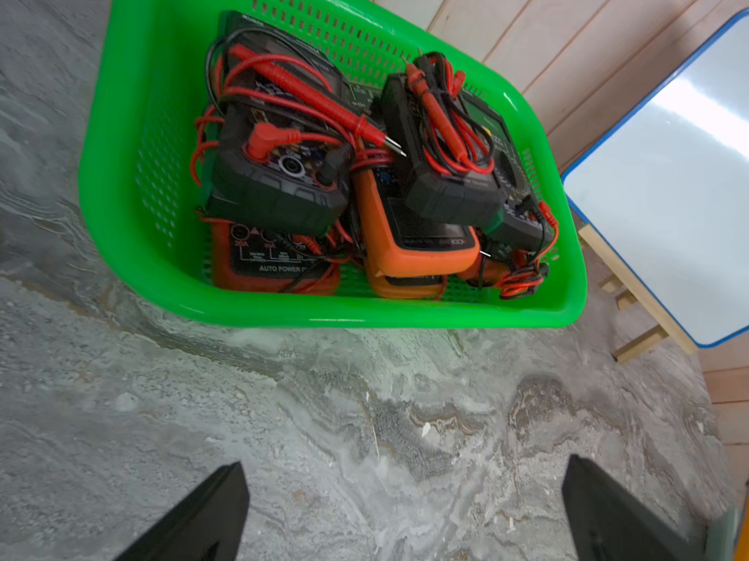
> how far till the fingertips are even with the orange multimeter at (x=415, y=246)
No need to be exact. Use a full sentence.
Depth-wise, along the approach, the orange multimeter at (x=415, y=246) lies in front of the fingers by 14 cm.
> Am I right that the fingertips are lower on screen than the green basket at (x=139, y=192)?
Yes.
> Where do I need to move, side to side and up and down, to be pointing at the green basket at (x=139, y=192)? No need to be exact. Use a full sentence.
Aligning the claw with the green basket in the tool frame takes 13 cm to the left and 5 cm up.
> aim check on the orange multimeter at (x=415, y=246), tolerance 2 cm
yes
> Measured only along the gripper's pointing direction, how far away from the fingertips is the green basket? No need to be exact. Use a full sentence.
For the fingertips to be even with the green basket, the arm must advance 11 cm.
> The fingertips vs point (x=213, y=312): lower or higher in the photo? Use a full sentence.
The fingertips are lower in the photo.
